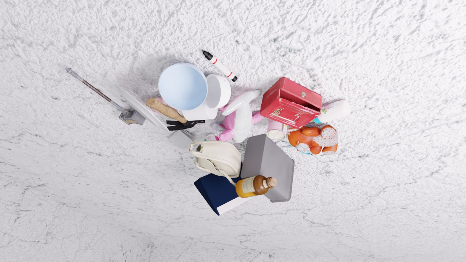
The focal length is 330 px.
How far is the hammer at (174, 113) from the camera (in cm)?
112.6
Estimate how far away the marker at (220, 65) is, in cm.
98.2
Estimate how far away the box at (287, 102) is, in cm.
103.4
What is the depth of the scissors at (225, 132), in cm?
131.1
